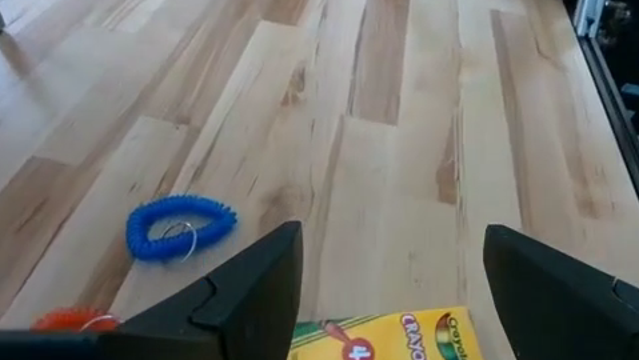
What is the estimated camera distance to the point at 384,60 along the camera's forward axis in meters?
0.374

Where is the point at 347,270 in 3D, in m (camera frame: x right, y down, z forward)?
(0.016, 0.051, 0.244)

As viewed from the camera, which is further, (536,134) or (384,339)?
(536,134)

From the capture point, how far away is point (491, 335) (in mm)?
227

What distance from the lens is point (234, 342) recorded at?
0.064 metres

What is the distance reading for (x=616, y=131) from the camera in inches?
13.59

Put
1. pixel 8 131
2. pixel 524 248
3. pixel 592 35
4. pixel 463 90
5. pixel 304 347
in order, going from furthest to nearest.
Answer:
pixel 592 35, pixel 463 90, pixel 8 131, pixel 304 347, pixel 524 248

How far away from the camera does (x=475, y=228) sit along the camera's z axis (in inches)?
10.61

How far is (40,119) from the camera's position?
11.53 inches

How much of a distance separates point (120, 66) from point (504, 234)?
1.057 ft

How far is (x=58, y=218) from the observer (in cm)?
24.9

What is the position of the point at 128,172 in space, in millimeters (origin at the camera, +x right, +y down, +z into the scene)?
(-116, -5, 273)

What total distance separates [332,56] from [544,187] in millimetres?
200

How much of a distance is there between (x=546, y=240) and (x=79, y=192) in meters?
0.287

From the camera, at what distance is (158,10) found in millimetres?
385

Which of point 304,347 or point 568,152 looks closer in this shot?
point 304,347

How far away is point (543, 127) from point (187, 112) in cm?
27.8

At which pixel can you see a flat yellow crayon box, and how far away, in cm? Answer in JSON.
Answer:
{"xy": [388, 350], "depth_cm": 20.5}
